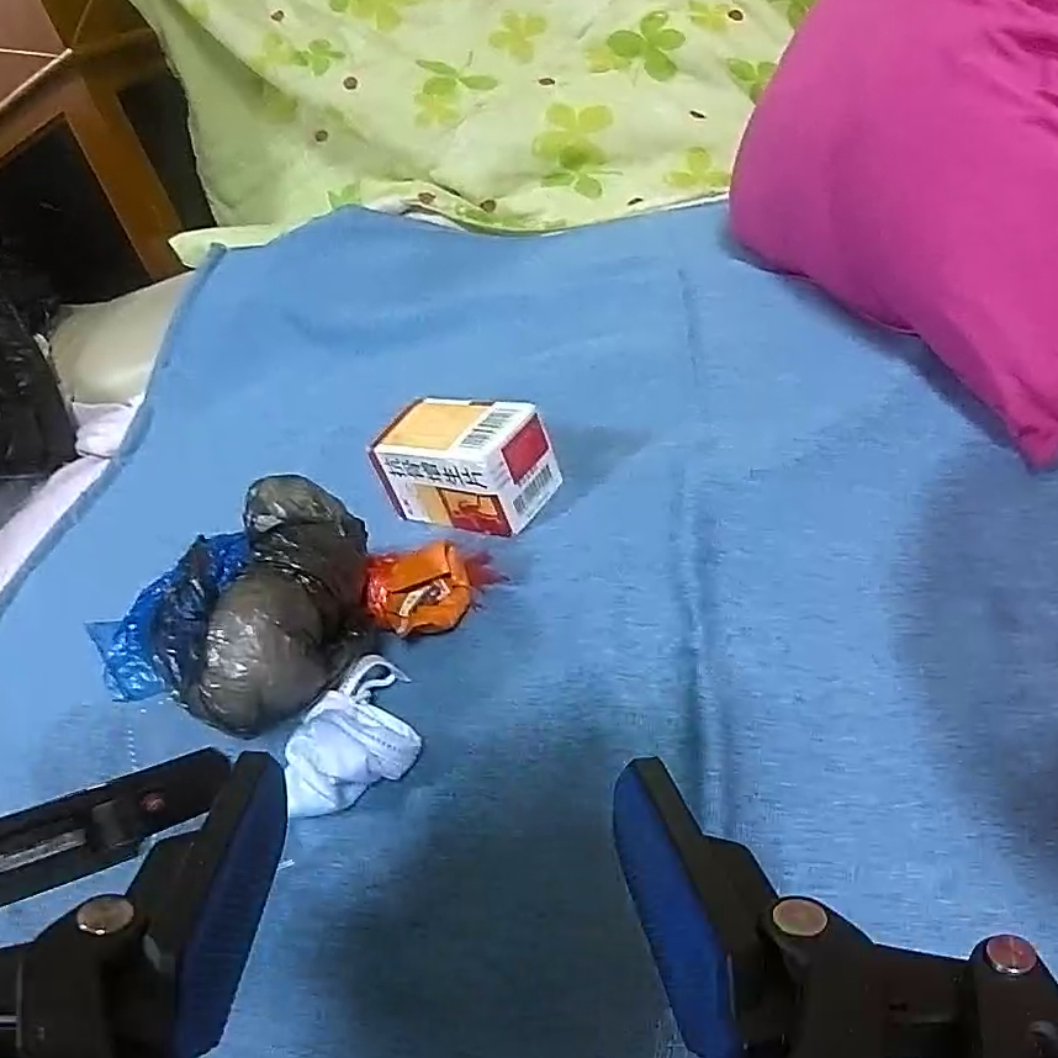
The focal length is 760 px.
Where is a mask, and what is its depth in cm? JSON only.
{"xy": [353, 746], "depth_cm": 27.1}
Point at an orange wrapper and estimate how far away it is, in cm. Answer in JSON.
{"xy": [423, 593], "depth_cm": 32.6}
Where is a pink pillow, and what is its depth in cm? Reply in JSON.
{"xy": [957, 106], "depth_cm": 24.1}
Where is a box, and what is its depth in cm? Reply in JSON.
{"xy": [465, 464], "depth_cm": 34.4}
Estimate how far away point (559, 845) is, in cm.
23.5
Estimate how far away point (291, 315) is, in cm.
67.6
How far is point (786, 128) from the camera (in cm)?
38.6
